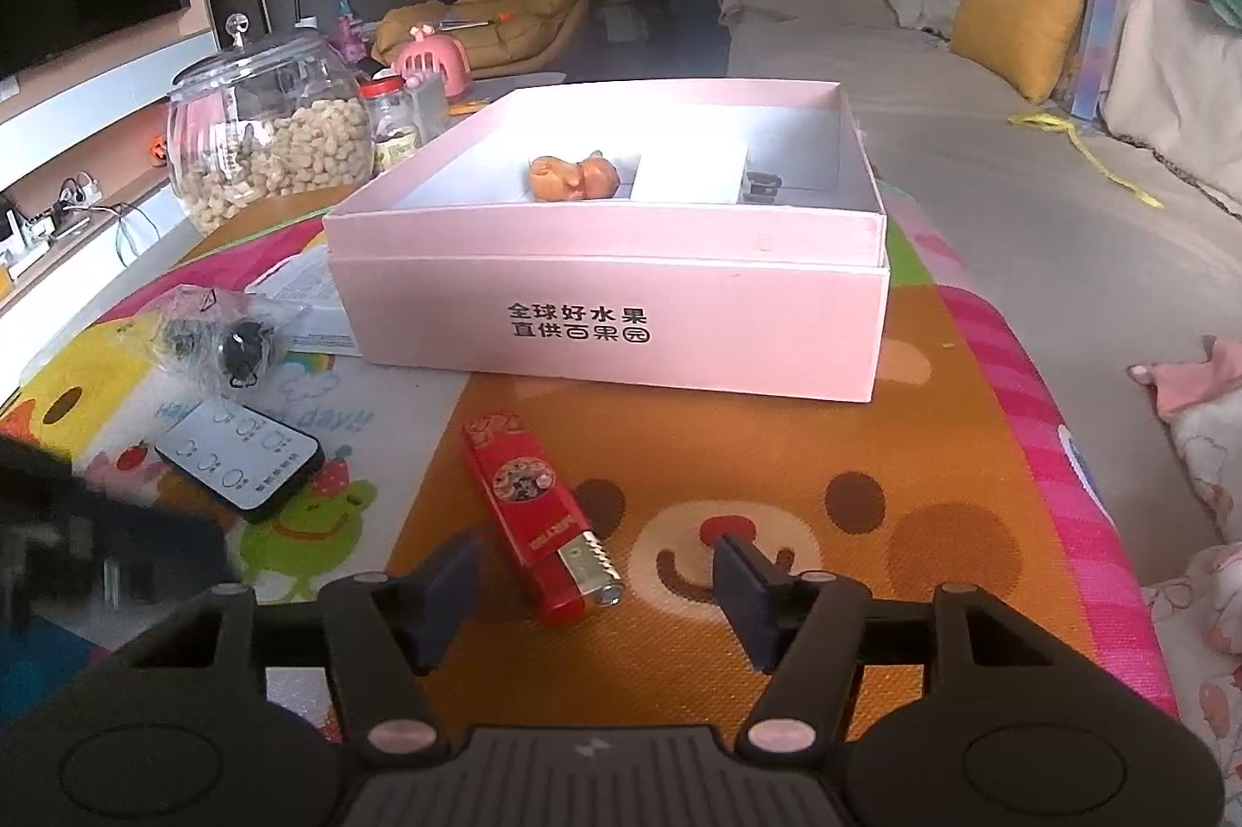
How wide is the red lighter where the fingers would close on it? 2.2 centimetres
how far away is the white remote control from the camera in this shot 22.2 centimetres
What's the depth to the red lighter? 16.0 centimetres
